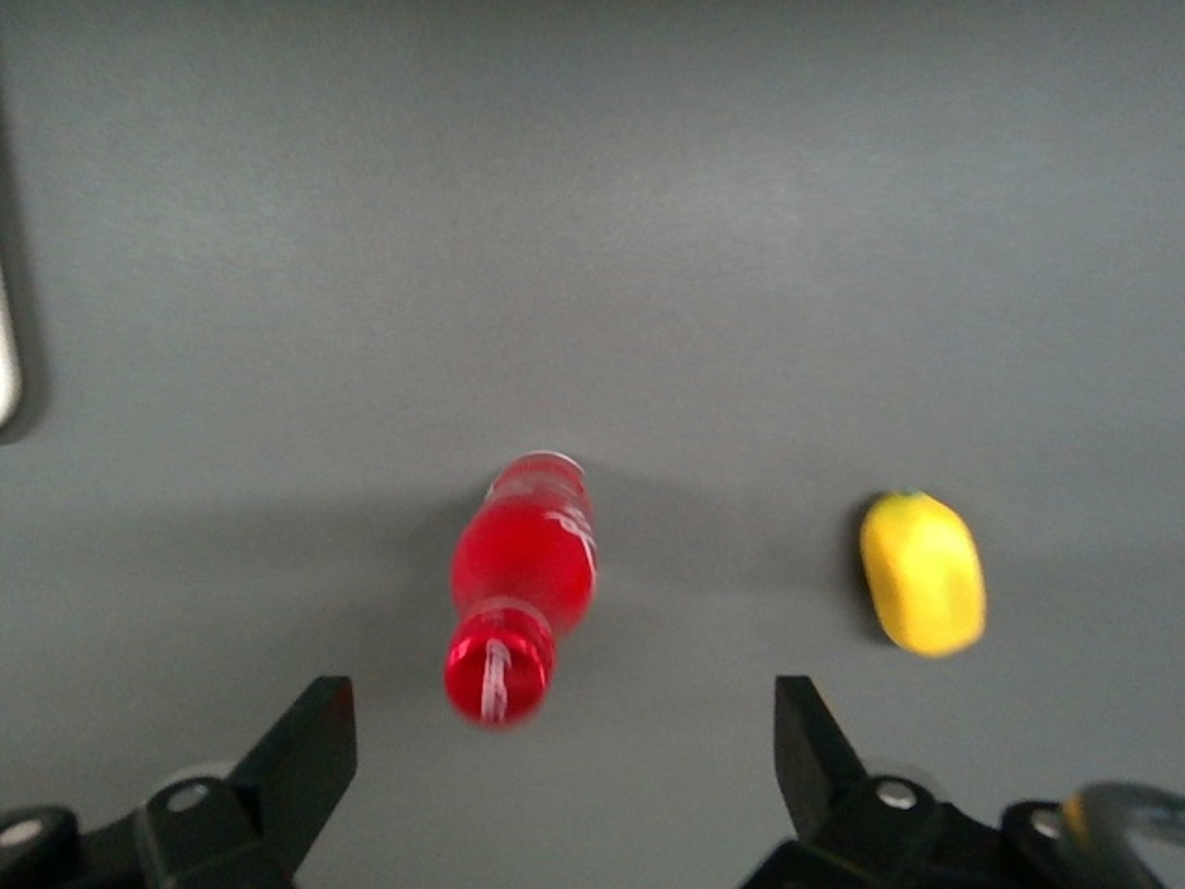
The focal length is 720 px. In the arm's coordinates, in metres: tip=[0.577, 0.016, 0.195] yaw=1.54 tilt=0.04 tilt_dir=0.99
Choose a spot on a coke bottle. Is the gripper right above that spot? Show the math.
Coke bottle: pixel (523, 580)
Where the gripper would land: (564, 583)
Gap right in the image ~ -0.012 m
Gap up in the image ~ 0.004 m
Image right, in the arm's axes = (cos(yaw), sin(yaw)) = (cos(1.54), sin(1.54)) = (0.031, 1.000)
Image up, in the arm's axes = (-sin(yaw), cos(yaw)) = (-1.000, 0.031)
Move = gap right * image right + gap up * image up = -0.012 * (0.031, 1.000) + 0.004 * (-1.000, 0.031) = (-0.004, -0.012) m
Goal = tip + move = (0.577, 0.016) + (-0.004, -0.012) = (0.573, 0.004) m
Distance to move = sqrt((-0.004)**2 + (-0.012)**2) = 0.013 m
Lined up (within 0.02 m)? 0.013 < 0.02, so yes
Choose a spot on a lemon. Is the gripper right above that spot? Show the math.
Lemon: pixel (923, 573)
Where the gripper would land: (564, 583)
Gap right in the image ~ 0.163 m
Gap up in the image ~ -0.034 m
Image right, in the arm's axes = (cos(yaw), sin(yaw)) = (cos(1.54), sin(1.54)) = (0.031, 1.000)
Image up, in the arm's axes = (-sin(yaw), cos(yaw)) = (-1.000, 0.031)
Move = gap right * image right + gap up * image up = 0.163 * (0.031, 1.000) + (-0.034) * (-1.000, 0.031) = (0.039, 0.162) m
Goal = tip + move = (0.577, 0.016) + (0.039, 0.162) = (0.616, 0.178) m
Distance to move = sqrt(0.039**2 + 0.162**2) = 0.167 m
Lined up (within 0.02 m)? 0.167 >= 0.02, so no
